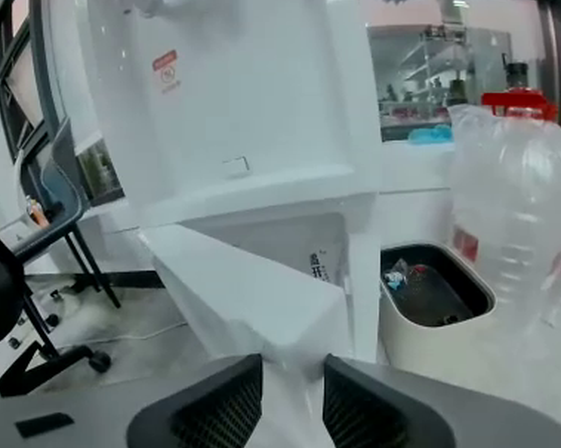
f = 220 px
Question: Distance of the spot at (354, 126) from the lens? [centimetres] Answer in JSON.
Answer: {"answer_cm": 17.6}

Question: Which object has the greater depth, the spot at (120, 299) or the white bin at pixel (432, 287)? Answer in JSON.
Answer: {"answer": "spot at (120, 299)"}

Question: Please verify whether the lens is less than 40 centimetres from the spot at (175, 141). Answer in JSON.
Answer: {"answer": true}

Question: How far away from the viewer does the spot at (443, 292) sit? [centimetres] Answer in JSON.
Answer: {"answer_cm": 37.4}

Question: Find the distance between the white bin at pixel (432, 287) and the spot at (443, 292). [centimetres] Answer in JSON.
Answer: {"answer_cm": 2.4}

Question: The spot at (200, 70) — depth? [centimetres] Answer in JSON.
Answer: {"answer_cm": 20.9}

